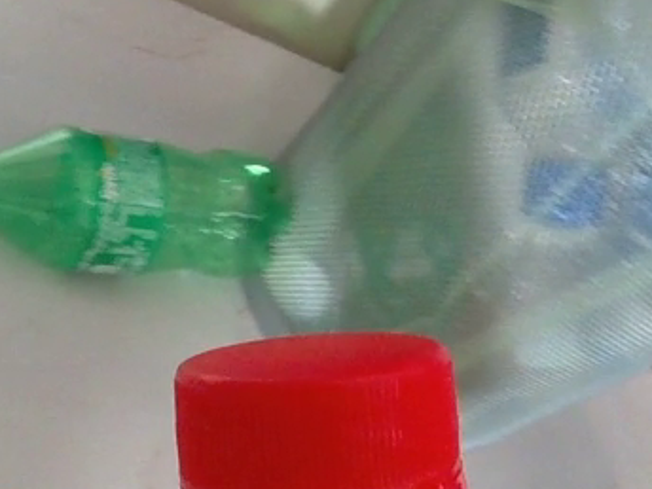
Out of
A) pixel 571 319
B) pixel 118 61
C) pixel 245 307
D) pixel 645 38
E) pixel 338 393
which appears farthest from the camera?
pixel 118 61

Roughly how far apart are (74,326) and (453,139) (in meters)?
0.178

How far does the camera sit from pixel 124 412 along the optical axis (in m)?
0.308

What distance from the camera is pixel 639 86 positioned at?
255mm

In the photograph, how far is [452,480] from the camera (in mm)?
73

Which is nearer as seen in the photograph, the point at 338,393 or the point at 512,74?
the point at 338,393

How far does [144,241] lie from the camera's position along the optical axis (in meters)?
0.319

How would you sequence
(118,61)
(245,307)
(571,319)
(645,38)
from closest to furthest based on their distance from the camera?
(645,38)
(571,319)
(245,307)
(118,61)

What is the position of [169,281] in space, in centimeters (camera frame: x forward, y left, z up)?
(37.0, 7.7, -1.9)

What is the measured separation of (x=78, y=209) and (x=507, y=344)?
19.2 centimetres

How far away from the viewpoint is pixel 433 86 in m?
0.319

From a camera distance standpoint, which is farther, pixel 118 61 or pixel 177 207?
pixel 118 61

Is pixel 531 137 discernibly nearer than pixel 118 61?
Yes

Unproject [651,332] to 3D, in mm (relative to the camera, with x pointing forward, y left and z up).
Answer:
(319, -141, -38)

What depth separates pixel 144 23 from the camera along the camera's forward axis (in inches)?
19.36

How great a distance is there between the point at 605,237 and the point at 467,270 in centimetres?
5.7

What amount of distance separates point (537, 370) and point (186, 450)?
0.295 meters

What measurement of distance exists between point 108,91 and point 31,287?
0.500 feet

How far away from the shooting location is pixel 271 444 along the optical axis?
0.220 ft

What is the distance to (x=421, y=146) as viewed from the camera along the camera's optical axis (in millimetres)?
321

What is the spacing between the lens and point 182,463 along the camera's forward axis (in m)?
0.076

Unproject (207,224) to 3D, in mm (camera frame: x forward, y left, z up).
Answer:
(333, 52, 8)

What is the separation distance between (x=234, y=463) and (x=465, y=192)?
25.0cm
